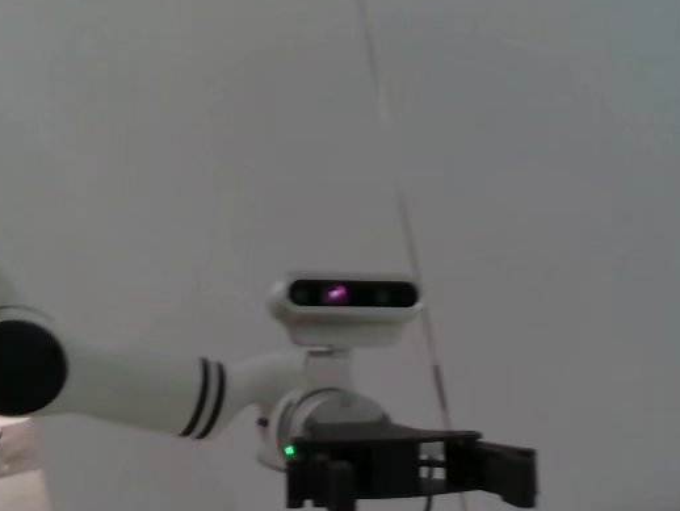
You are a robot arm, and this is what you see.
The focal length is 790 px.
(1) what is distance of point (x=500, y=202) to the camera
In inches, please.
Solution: roughly 31.1 in
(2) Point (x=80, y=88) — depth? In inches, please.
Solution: roughly 30.4 in
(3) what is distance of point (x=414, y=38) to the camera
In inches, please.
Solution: roughly 31.0 in
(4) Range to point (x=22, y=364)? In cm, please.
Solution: roughly 45.8 cm
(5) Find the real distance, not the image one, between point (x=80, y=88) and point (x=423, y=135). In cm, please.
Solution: roughly 33.1 cm
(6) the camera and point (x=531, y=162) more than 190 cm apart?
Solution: no
